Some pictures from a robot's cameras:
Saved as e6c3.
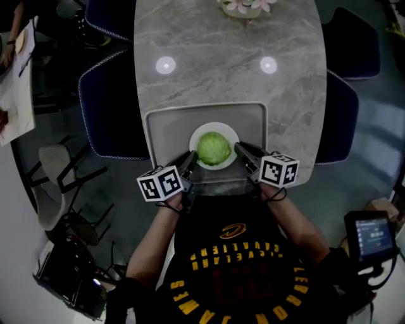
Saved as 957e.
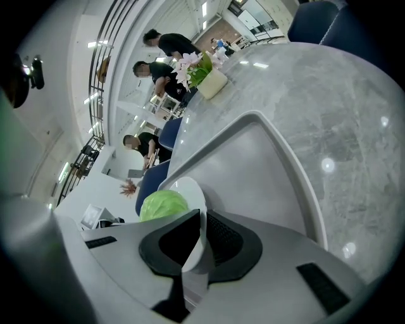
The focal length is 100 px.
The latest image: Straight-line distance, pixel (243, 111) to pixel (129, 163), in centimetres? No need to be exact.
Straight line: 592 cm.
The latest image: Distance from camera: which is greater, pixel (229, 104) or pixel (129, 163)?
Looks like pixel (129, 163).
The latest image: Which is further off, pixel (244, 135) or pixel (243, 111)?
Pixel (243, 111) sits farther back.
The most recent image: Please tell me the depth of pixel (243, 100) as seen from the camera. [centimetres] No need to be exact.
19 cm, roughly.
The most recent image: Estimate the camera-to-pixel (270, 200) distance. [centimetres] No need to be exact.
8 cm.
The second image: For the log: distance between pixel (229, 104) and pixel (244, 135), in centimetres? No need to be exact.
Estimated: 15 cm.
